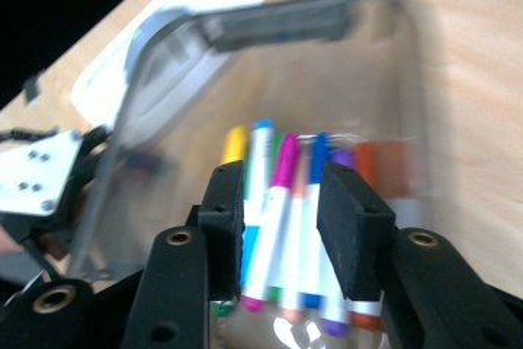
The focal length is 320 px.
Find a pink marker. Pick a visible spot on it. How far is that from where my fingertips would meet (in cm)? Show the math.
Where the fingertips would meet: at (275, 192), depth ~ 11.2 cm
Pink marker: at (278, 202), depth ~ 24.2 cm
Ahead = object depth - fingertip depth = 24.2 - 11.2 = 13.0 cm
Right of the fingertips ~ 1.2 cm
Down from the fingertips ~ 1.5 cm
Straight-line distance = sqrt(ahead**2 + right**2 + down**2) = sqrt(13.0**2 + 1.2**2 + 1.5**2) = 13.1 cm
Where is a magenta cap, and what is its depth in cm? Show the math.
Position in the image: (288, 150)
Edge pixels: (281, 185), (294, 134)
Size in the image = sqrt((294 - 281)**2 + (185 - 134)**2) = 53 px
Real size ~ 4.4 cm
Depth = focal length * real size / size in the image = 320 * 4.4 / 53 = 26.6 cm
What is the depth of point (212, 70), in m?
0.35
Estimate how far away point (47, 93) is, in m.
0.44
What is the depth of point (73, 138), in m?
0.22
